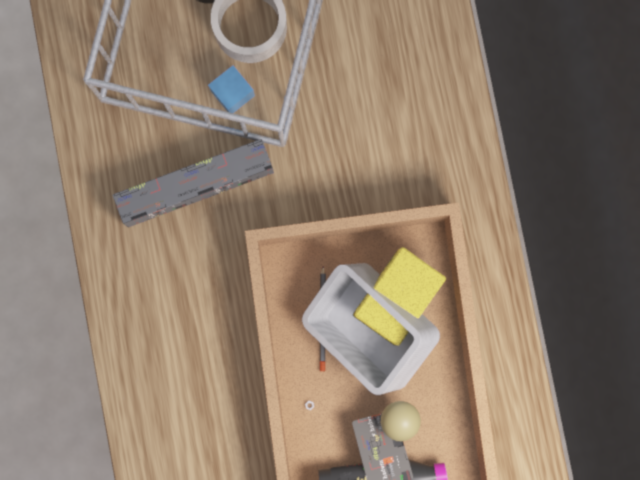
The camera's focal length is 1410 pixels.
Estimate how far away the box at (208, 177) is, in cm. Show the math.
Real span ≈ 19.5 cm
Edges: (118, 211), (267, 155)
Span in pixels = √((267 − 118)² + (211 − 155)²) = 159 px
Distance from the camera = focal length × real span ÷ span in pixels = 1410 × 19.5 ÷ 159 = 172.9 cm
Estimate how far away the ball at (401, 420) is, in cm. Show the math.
Real span ≈ 4.6 cm
Edges: (401, 401), (401, 440)
Span in pixels = 440 − 401 = 39 px
Distance from the camera = focal length × real span ÷ span in pixels = 1410 × 4.6 ÷ 39 = 166.3 cm
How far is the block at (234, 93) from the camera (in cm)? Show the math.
Real span ≈ 4.6 cm
Edges: (220, 75), (243, 104)
Span in pixels = √((243 − 220)² + (104 − 75)²) = 37 px
Distance from the camera = focal length × real span ÷ span in pixels = 1410 × 4.6 ÷ 37 = 175.3 cm
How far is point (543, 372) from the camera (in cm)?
176.3
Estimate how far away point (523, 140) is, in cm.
237.3
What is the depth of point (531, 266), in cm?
254.0
